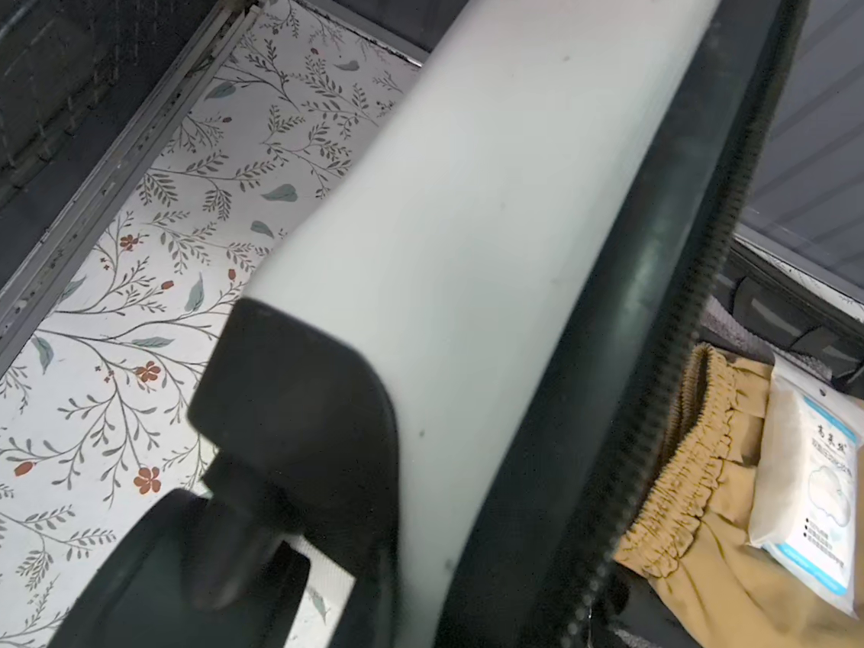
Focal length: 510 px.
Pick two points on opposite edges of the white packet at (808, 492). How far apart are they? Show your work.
Actual span ~ 17.8 cm
Edge pixels: (801, 579), (818, 378)
Span in the image = sqrt((818 - 801)**2 + (579 - 378)**2) = 202 px
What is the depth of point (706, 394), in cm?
42.9
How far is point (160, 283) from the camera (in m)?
0.431
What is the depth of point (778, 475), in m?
0.413
